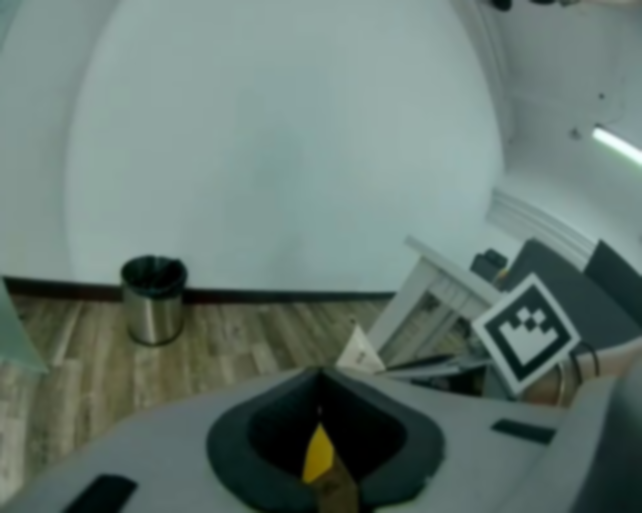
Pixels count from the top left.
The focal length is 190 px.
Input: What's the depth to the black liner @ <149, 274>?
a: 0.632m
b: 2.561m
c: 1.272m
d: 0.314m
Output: a
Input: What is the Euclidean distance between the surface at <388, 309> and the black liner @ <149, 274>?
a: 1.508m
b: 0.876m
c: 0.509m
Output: b
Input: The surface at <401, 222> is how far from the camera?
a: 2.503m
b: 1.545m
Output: b
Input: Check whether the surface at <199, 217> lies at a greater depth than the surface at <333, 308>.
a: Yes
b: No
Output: b
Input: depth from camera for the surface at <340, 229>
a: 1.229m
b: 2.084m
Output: a
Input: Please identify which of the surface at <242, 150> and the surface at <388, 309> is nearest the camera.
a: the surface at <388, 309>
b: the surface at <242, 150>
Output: a
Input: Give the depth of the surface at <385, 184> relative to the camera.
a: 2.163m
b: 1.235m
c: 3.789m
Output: b
